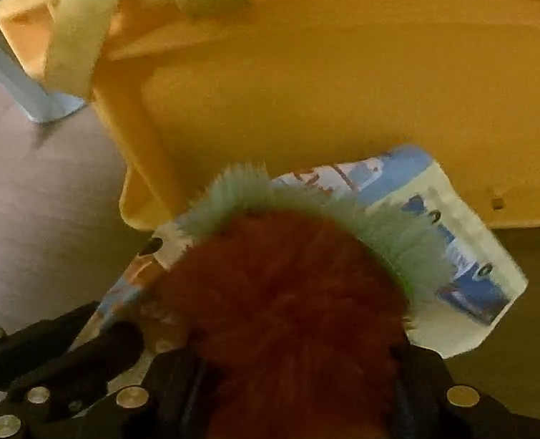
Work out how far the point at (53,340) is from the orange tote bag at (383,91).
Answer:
143 millimetres
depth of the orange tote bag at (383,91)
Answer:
144 millimetres
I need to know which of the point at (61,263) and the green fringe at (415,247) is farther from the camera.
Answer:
the point at (61,263)
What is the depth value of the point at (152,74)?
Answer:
152 millimetres
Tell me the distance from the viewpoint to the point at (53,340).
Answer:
136 millimetres
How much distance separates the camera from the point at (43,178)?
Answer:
291 millimetres
